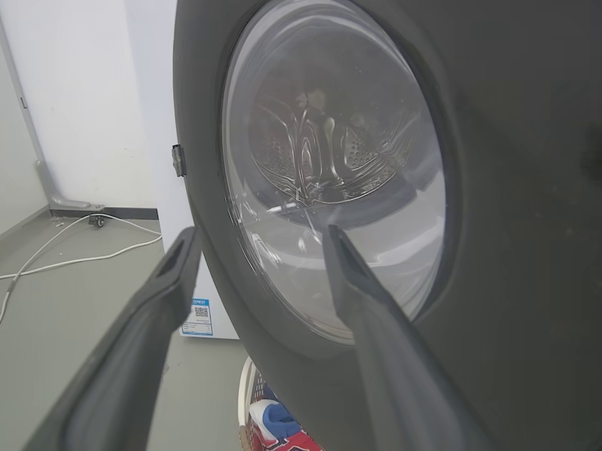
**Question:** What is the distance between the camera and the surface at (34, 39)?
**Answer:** Approx. 83.6 cm

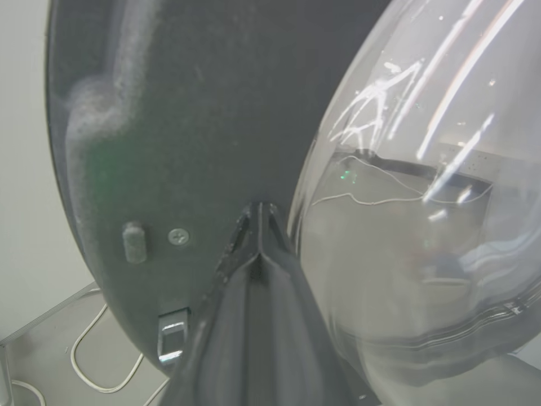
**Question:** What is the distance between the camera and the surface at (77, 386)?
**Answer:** Approx. 59.9 cm

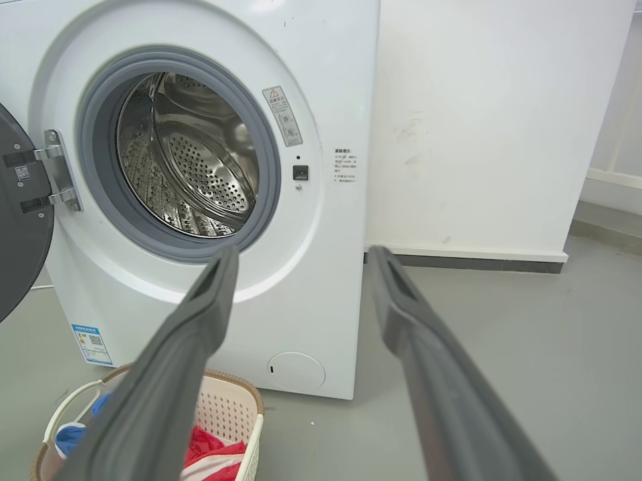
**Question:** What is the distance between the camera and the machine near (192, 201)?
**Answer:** Approx. 91.6 cm

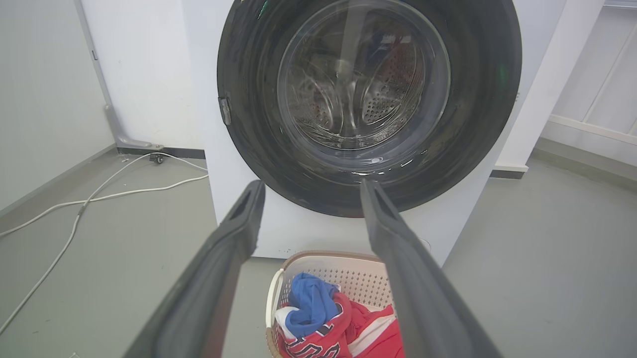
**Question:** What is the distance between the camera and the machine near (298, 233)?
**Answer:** Approx. 61.3 cm

